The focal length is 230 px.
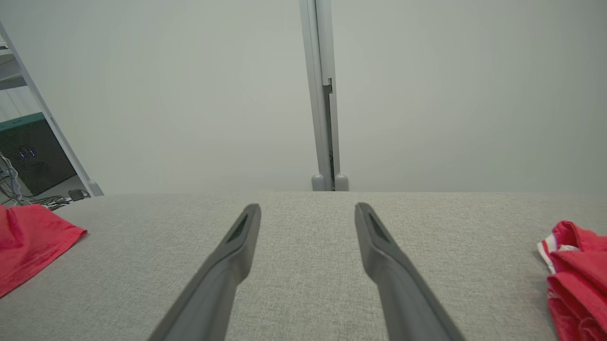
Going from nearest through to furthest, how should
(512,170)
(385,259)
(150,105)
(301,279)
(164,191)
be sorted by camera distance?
(385,259), (301,279), (512,170), (150,105), (164,191)

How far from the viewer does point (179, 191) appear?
89.7 centimetres

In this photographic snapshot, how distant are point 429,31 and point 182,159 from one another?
0.80 m

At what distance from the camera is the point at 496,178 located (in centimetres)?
60.8

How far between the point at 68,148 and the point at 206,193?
913mm

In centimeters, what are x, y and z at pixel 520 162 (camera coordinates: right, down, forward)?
(55.3, -6.9, 57.4)

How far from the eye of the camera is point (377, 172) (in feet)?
2.23

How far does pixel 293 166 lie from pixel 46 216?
0.54 metres

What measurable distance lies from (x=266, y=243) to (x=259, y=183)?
1.778ft

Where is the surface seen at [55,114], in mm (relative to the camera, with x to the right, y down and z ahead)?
(-935, -286, 839)

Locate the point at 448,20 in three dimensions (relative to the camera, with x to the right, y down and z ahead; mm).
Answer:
(304, -355, 471)

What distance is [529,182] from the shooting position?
23.31 inches

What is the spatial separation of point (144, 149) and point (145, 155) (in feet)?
0.09

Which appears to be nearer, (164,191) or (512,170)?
(512,170)

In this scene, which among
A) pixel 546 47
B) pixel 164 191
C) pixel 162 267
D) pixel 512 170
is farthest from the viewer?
pixel 164 191

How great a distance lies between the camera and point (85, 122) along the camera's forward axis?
826 mm

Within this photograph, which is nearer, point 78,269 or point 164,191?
point 78,269

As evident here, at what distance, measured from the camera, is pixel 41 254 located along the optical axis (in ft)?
0.94

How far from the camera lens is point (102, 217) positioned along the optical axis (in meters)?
0.40

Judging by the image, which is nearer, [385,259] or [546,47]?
[385,259]

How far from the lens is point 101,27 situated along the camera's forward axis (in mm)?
635

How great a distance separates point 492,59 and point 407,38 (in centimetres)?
18.9

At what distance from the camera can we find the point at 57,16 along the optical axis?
2.111 feet
